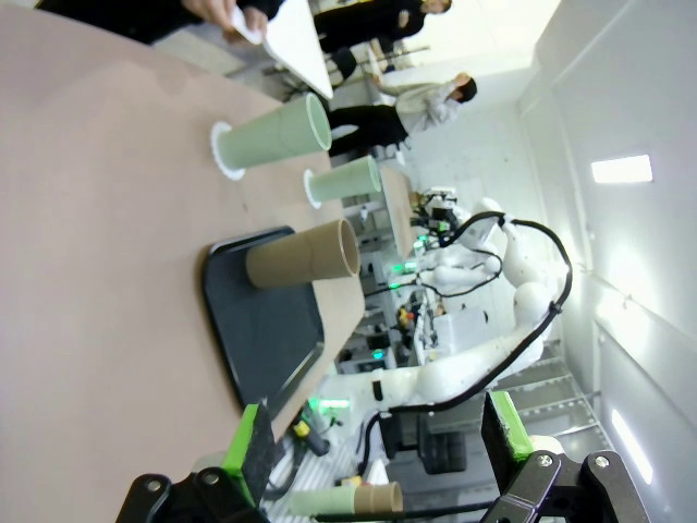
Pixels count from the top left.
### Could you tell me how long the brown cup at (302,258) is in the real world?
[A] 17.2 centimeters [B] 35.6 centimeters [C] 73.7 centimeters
A

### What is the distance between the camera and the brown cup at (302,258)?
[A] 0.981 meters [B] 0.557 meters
B

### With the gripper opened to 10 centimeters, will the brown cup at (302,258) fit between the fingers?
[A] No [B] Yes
B

